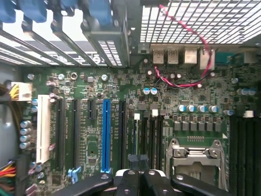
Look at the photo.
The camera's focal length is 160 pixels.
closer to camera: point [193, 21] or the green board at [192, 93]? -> point [193, 21]
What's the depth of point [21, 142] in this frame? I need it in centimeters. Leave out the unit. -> 21.4
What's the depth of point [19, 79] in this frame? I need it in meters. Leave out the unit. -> 0.214
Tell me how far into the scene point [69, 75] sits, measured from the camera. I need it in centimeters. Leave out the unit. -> 21.7
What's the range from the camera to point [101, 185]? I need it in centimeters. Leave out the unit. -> 8.2
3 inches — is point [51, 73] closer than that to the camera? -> nope
